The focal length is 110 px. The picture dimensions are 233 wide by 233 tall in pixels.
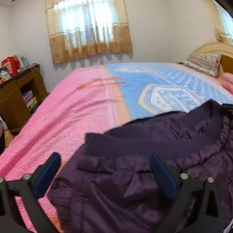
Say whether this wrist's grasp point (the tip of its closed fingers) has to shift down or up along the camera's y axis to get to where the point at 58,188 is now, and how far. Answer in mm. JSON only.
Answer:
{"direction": "down", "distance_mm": 84}

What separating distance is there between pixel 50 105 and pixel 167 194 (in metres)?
0.481

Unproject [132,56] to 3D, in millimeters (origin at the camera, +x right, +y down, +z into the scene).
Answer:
(310, -1115, 1784)

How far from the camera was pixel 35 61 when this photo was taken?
56.70 inches

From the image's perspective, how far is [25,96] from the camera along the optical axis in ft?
3.878

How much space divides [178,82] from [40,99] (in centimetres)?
201.5

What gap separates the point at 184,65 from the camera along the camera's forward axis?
1.150m

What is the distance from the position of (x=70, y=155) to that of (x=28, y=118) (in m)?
1.494

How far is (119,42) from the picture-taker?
156.9 cm

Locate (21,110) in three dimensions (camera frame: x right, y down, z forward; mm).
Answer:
(-1249, -108, 1031)

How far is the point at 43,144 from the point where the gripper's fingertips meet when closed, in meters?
0.206

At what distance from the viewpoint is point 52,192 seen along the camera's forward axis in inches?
5.08

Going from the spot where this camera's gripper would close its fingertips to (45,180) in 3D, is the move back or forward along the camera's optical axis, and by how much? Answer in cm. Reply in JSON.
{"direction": "back", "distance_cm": 6.6}

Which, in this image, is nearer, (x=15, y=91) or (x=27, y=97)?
(x=15, y=91)

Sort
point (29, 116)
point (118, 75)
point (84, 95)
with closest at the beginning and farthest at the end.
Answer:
point (84, 95), point (118, 75), point (29, 116)

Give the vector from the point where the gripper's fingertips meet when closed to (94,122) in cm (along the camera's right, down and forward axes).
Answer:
(-4.9, -2.4, 17.3)

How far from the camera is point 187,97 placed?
16.38 inches

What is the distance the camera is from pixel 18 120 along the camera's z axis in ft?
3.166

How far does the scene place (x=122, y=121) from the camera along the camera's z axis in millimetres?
300

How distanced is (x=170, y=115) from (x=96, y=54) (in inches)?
72.35

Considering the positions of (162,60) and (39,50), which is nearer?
(39,50)

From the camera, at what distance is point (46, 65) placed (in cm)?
156.2

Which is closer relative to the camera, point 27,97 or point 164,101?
point 164,101

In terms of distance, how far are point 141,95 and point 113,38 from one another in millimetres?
1661

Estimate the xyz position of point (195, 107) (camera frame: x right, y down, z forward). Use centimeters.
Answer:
(32.2, -4.1, 35.3)

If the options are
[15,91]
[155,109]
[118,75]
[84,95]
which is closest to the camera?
[155,109]
